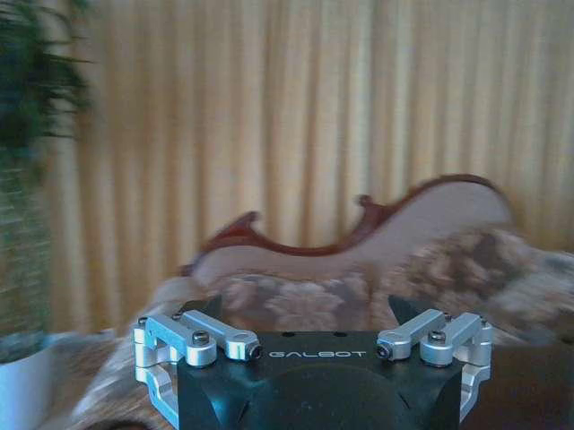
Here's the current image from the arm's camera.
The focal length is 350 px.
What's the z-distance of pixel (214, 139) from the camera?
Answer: 2140 millimeters
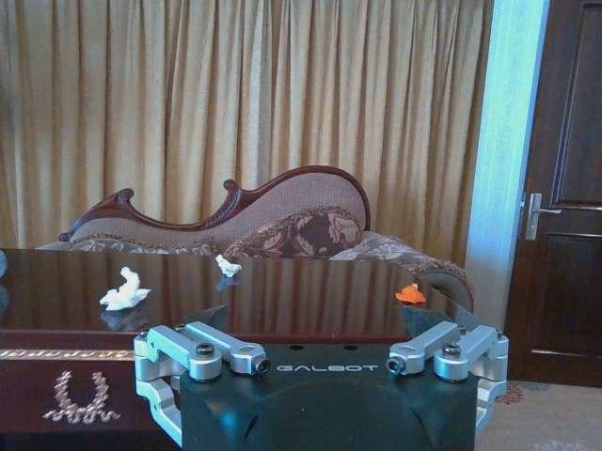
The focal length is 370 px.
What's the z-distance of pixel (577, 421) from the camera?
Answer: 1652 millimeters
